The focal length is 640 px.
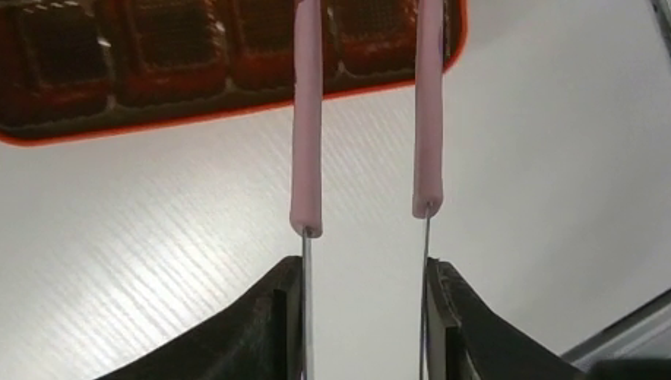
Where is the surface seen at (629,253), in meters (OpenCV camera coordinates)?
(0.176, 0.038, 0.365)

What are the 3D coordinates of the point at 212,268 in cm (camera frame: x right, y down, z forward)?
(-6.2, 4.0, 33.0)

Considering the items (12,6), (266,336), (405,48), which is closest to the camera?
(266,336)

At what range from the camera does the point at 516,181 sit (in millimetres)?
336

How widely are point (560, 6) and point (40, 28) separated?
0.746 feet

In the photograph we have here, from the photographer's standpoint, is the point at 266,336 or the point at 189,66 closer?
the point at 266,336

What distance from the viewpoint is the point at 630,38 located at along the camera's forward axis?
1.028 ft

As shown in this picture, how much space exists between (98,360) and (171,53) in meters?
0.179

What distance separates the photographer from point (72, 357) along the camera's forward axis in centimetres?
33.8

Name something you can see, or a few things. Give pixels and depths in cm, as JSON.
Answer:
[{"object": "orange divided box", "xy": [126, 123], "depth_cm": 23.8}]

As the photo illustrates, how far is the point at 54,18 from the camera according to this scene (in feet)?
0.771

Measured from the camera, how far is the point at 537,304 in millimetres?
370

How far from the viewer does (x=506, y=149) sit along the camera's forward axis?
328mm

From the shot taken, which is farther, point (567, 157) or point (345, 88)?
point (567, 157)

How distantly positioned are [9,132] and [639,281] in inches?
13.44

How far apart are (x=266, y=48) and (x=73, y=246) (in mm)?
139

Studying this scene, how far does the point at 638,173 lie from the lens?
345 millimetres

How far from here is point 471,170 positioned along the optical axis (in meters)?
0.330
